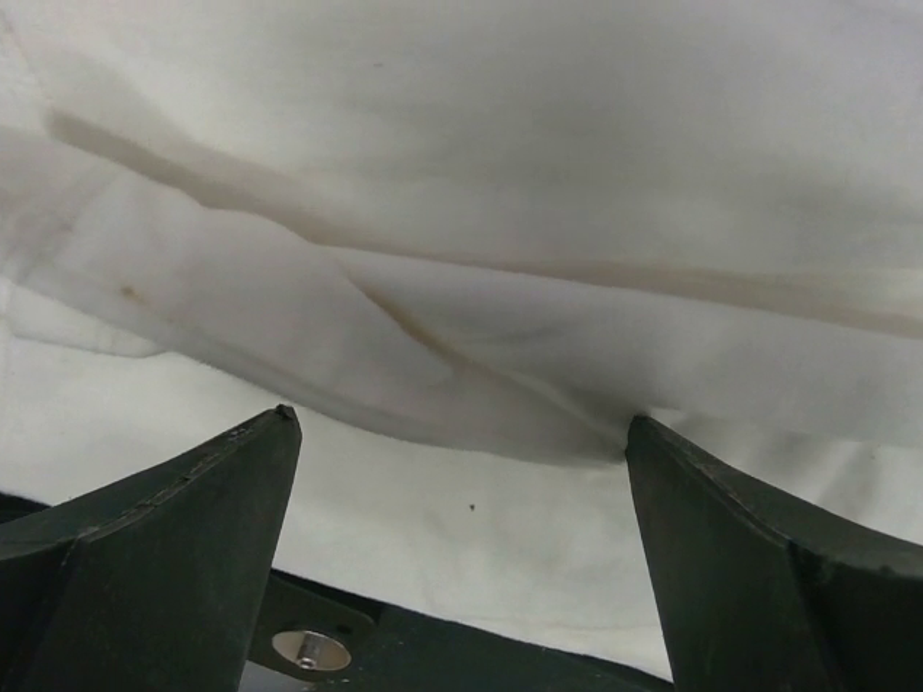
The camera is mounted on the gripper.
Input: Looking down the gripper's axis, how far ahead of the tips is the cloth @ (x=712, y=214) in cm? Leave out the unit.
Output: 1.9
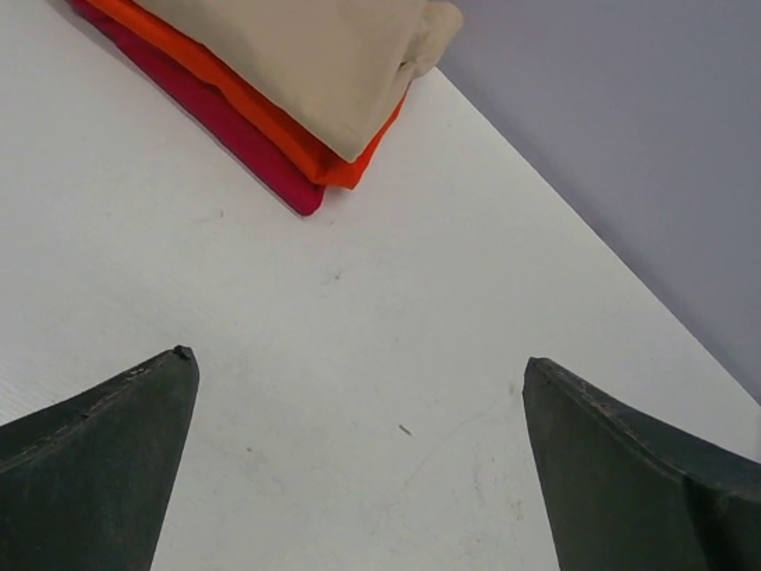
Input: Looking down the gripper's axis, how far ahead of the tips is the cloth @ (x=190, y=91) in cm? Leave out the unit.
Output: 28.8
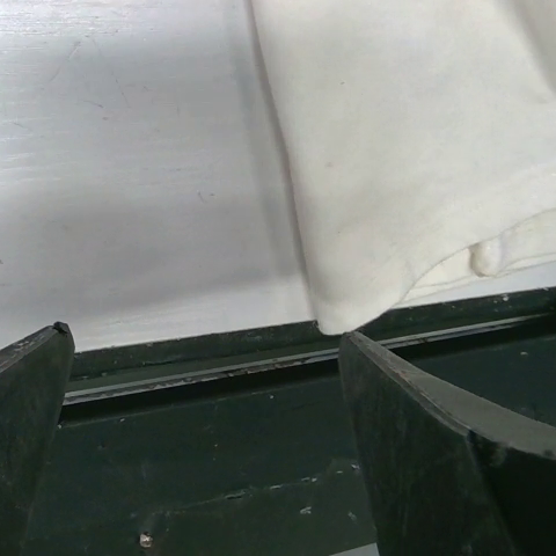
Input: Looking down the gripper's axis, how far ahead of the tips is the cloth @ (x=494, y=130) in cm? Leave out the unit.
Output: 9.7
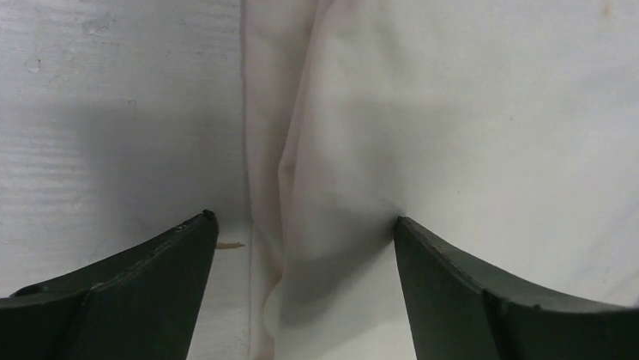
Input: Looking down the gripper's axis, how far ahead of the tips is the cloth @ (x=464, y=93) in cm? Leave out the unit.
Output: 3.7
